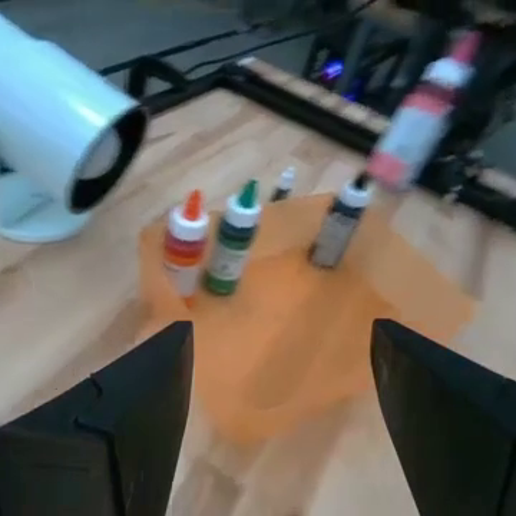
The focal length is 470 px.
Input: How far ahead, along the approach direction, is the dark-topped bottle @ [340, 225] from the gripper fingers? Tell me briefly.
Output: The dark-topped bottle @ [340, 225]: 354 millimeters.
Input: How far left or right should I steer the arm to line up with the dark-topped bottle @ [340, 225]? Tell me briefly.
Output: 85 millimeters right, roughly.
